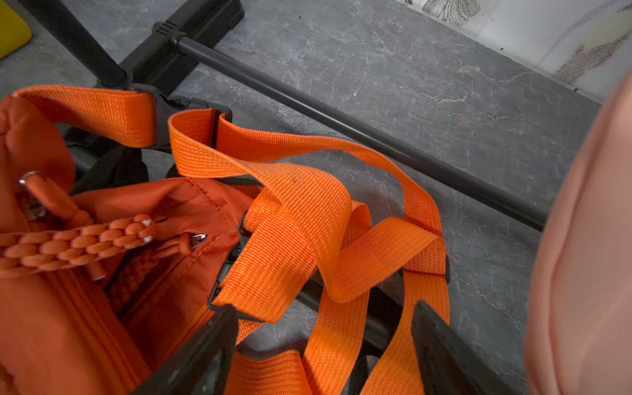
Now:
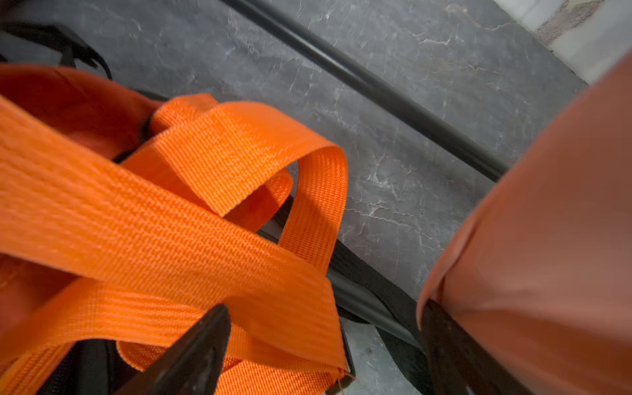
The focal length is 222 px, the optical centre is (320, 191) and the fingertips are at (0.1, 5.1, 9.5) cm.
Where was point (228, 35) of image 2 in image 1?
[278, 120]
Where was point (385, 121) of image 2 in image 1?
[412, 175]
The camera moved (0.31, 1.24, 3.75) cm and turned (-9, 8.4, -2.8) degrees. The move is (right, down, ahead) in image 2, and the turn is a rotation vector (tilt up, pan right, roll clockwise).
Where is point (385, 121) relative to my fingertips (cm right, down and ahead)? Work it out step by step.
Match in image 1: (412, 175)
Lens distortion: small, but non-square pixels can throw off triangulation
Depth ~ 23.1 cm
Right of the camera ~ 6.8 cm
Down from the camera ~ -6.8 cm
From the fingertips = (right, down, depth) - fingertips = (6.8, -6.8, 23.1) - (0.1, 5.1, 9.5) = (6.7, -11.9, 13.6) cm
Between the fingers? no
